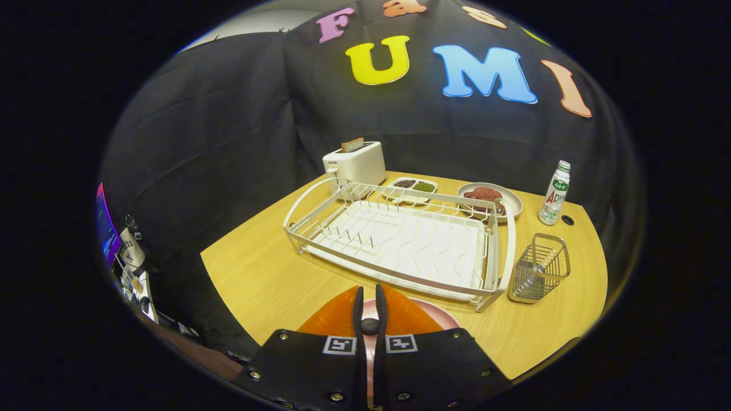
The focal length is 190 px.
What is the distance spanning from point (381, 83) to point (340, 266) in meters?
0.760

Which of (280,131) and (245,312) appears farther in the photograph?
(280,131)

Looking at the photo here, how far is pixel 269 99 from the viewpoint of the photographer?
2.152ft

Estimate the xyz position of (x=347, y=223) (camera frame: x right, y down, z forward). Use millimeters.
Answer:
(-60, 30, 472)

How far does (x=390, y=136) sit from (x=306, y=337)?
0.787 metres

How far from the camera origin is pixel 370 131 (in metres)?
0.744

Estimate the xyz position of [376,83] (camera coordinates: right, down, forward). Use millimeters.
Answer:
(20, -607, 584)

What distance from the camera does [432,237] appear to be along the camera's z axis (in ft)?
1.257

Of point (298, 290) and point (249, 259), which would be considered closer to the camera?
point (298, 290)

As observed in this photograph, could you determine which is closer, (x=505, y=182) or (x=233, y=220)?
(x=505, y=182)

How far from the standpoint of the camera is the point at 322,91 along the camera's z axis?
0.709m

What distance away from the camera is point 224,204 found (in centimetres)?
67.3

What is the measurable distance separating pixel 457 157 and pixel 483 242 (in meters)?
0.426

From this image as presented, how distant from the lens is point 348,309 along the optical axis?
102 mm

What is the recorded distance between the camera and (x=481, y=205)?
371 mm

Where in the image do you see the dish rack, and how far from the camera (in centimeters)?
(400,239), 39.4 centimeters

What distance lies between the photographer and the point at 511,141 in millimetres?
465

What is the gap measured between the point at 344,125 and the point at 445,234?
2.366 ft
